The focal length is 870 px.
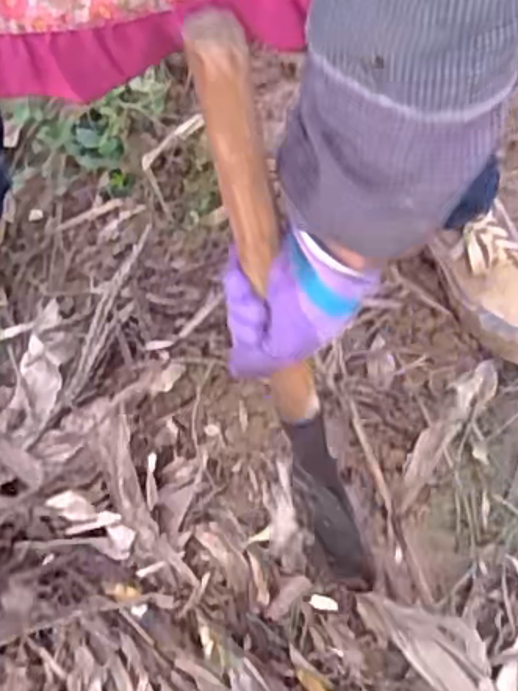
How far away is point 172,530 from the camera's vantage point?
849mm

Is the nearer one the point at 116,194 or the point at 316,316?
the point at 316,316

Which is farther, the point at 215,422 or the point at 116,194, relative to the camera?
the point at 116,194

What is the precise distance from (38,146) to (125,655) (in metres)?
0.64

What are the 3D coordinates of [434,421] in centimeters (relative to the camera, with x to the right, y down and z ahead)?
(18.7, 8.1, 93.1)

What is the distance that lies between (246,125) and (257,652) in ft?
1.70

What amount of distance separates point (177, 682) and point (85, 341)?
38.9 centimetres

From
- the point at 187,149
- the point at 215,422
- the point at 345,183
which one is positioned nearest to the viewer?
the point at 345,183

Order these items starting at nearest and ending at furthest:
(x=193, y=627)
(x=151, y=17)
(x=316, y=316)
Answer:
1. (x=316, y=316)
2. (x=151, y=17)
3. (x=193, y=627)

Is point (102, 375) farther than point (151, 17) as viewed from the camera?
Yes

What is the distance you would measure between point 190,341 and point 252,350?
35.9 cm

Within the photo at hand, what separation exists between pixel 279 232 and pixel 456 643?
454 millimetres

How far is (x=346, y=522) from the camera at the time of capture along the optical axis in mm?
738

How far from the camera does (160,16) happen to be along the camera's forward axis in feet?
2.01

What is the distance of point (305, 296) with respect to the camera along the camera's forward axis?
527 mm

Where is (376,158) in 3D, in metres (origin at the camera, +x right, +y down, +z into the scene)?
(0.061, -0.097, 0.466)

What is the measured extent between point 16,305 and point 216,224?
273 mm

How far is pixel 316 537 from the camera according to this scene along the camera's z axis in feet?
2.62

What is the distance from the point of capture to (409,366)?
0.94 m

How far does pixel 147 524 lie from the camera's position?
33.41 inches

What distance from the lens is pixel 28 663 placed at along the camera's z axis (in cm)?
79.9

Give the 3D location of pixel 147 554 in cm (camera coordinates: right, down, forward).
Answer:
(-10.9, 20.4, 84.0)

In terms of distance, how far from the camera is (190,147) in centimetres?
105.3
